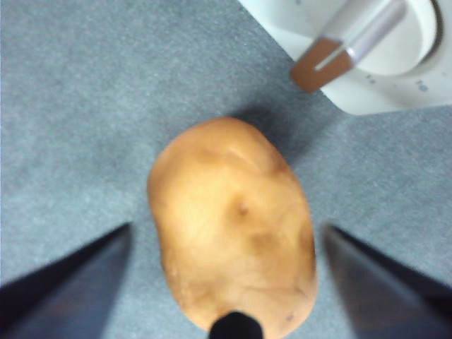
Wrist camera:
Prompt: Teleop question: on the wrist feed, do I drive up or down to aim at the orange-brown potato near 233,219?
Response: Looks like up.

